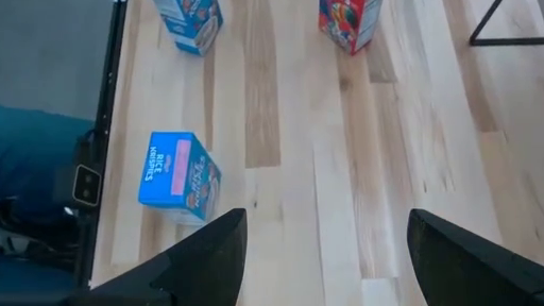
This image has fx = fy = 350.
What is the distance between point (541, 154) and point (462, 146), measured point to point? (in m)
Straight line: 0.103 m.

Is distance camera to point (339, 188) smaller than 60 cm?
yes

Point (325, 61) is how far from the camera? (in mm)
509 mm.

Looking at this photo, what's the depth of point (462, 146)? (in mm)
Its depth is about 441 mm.

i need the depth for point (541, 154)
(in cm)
42.6 cm or so.

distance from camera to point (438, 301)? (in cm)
The camera is 8.3 cm from point (438, 301).

